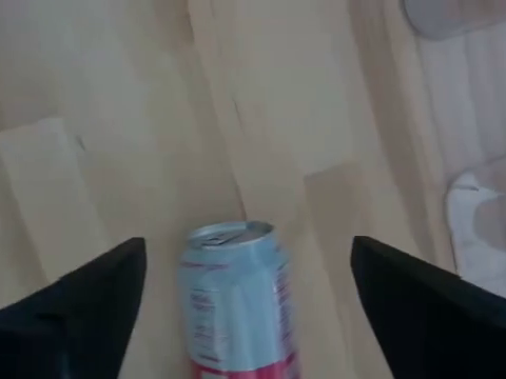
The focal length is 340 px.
Check whether the silver-and-red can at (x=233, y=275) sits less than 1 in away from the jaw tips. no
